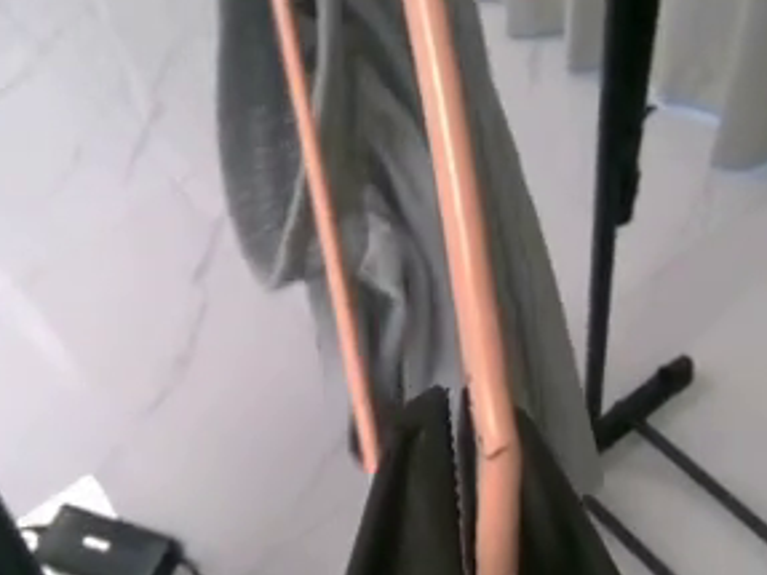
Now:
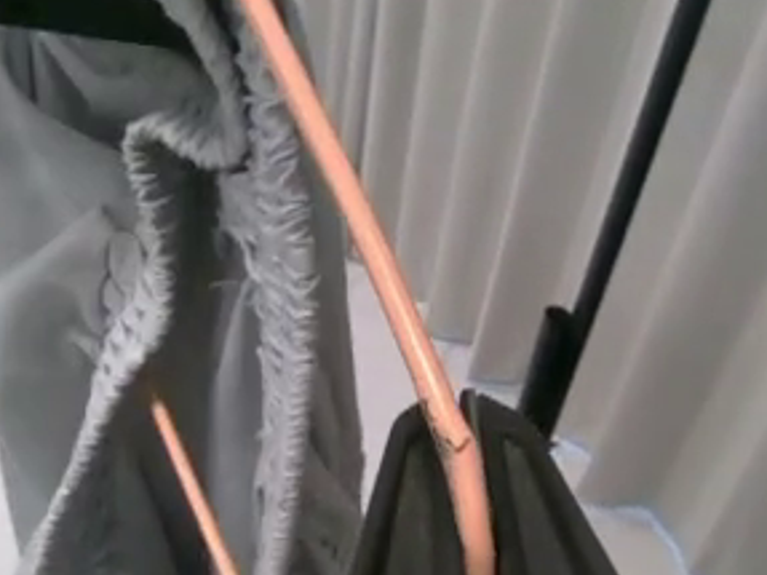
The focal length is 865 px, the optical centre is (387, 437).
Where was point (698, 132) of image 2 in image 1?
out of view
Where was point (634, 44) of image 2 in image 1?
out of view
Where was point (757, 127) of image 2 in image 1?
out of view
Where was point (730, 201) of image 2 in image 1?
out of view
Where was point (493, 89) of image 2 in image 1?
out of view
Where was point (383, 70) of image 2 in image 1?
out of view
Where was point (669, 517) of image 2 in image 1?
out of view
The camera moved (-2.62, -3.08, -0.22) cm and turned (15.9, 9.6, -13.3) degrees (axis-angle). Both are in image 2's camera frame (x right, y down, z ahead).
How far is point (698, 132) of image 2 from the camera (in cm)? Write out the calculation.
Same point in image 1: out of view, so can't triangulate
Depth by eye ≈ 129.6 cm
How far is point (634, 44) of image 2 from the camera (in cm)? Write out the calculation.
Same point in image 1: out of view, so can't triangulate
Depth by eye ≈ 132.6 cm
